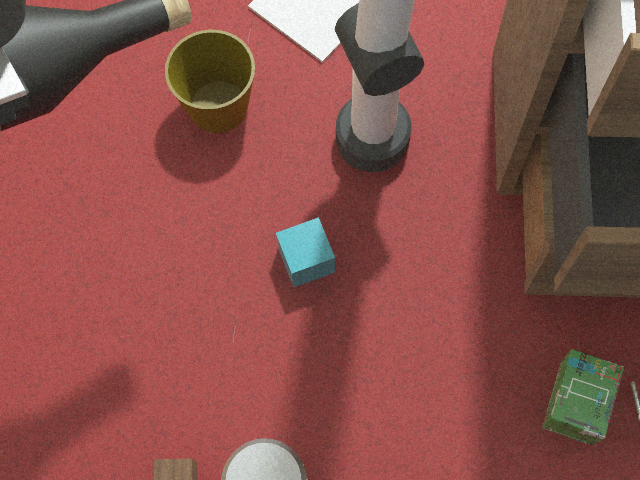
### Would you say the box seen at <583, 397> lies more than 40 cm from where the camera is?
Yes.

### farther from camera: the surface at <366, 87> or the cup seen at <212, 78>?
The cup seen at <212, 78>.

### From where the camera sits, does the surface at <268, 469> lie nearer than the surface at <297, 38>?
Yes.

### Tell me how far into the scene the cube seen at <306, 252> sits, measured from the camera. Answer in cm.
94.6 cm.

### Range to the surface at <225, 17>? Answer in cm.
108.1 cm.

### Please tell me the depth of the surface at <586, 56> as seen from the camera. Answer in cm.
73.7 cm.

